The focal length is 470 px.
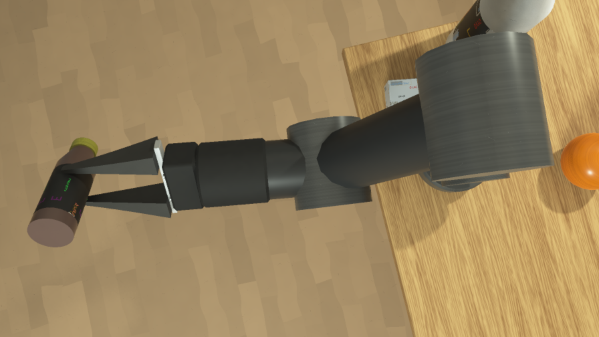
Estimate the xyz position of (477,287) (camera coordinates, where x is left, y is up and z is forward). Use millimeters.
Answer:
(-267, -179, 712)

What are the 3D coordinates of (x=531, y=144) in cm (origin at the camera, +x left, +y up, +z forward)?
(-15.6, 1.6, 31.9)

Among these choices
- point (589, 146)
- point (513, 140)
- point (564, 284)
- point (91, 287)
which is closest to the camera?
point (513, 140)

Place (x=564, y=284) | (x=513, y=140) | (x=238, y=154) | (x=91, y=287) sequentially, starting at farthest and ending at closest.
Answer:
1. (x=91, y=287)
2. (x=564, y=284)
3. (x=238, y=154)
4. (x=513, y=140)

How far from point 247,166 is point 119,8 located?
4.133 ft

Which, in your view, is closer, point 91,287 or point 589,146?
point 589,146

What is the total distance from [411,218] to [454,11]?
1.02 m

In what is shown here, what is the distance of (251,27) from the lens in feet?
4.96

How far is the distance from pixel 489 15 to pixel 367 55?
210 millimetres

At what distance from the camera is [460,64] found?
0.33 m

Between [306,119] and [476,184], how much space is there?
842mm

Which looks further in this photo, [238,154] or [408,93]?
[408,93]

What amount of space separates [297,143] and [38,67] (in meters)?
1.33

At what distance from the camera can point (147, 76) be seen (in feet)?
4.93

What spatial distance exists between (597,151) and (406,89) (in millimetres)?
274

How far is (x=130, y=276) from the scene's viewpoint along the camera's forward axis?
1.45 m

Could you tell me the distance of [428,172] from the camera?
27.31 inches

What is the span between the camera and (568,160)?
679mm

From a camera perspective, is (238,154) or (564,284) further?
(564,284)

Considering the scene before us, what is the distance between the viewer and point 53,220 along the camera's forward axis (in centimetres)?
46.2

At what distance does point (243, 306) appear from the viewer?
1.43m

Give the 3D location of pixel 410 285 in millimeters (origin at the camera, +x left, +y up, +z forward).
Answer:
(-167, -177, 714)

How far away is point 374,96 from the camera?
740 millimetres
